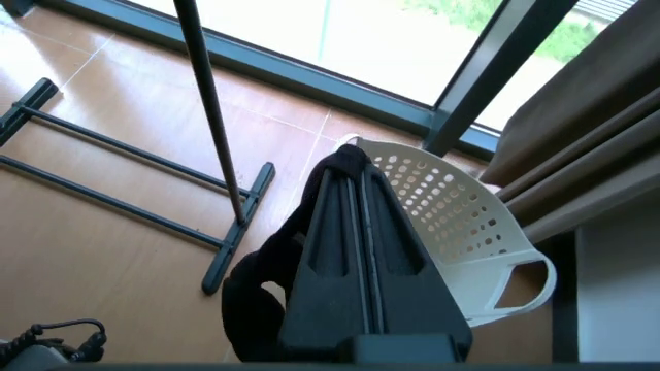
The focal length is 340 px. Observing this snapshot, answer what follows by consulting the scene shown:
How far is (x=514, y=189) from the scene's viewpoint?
2.750 ft

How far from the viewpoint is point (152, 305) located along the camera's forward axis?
2.505 feet

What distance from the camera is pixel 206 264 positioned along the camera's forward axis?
81.8 cm

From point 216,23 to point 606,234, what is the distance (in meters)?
1.26

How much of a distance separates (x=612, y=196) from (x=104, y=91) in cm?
126.4

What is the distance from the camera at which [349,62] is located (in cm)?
100.8

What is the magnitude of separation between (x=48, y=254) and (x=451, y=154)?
3.646 feet

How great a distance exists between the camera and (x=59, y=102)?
0.93 metres

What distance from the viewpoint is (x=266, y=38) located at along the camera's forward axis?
101.9 cm

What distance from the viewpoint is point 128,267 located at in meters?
0.79

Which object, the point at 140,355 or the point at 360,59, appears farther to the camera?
the point at 360,59

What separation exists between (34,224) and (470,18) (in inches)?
46.07

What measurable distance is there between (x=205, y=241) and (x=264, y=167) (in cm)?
24.6

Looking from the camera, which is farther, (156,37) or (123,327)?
(156,37)

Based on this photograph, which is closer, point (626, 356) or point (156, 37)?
point (626, 356)

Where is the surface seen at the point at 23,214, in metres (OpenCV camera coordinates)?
(-0.733, 0.076, 0.798)

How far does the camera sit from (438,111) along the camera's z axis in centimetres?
99.0

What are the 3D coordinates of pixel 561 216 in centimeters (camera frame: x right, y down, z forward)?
(51.9, 7.4, 73.4)

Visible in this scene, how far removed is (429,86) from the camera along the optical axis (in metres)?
1.01

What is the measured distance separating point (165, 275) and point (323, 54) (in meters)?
0.75

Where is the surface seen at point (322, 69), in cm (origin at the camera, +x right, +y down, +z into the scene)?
(-1.5, -35.5, 104.3)
